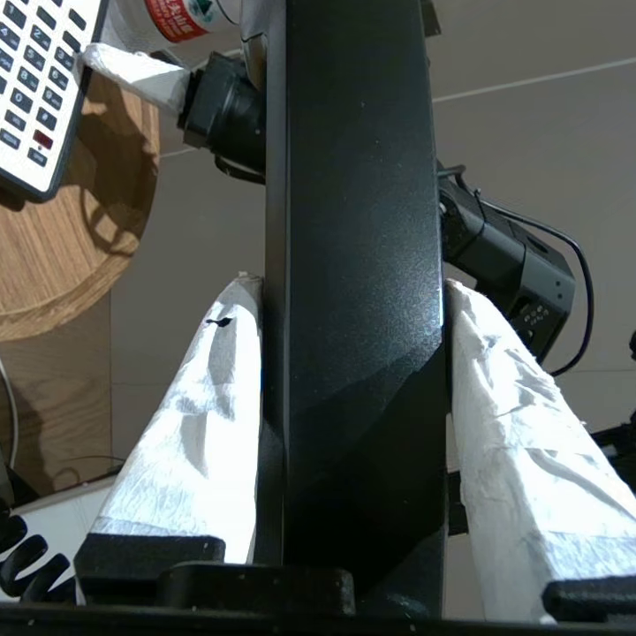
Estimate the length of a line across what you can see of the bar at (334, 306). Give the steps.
Physical size ≈ 3.2 cm
Edge pixels: (262, 305), (442, 308)
Size in the image = sqrt((442 - 262)^2 + (308 - 305)^2) = 180 px
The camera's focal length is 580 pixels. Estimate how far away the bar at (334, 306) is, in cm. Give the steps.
Depth = focal length * physical size / size in the image = 580 * 3.2 / 180 = 10.3 cm
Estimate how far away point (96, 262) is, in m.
0.477
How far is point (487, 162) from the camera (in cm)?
103.6
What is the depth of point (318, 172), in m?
0.104
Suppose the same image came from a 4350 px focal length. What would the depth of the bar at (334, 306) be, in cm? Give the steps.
Depth = focal length * physical size / size in the image = 4350 * 3.2 / 180 = 77.3 cm
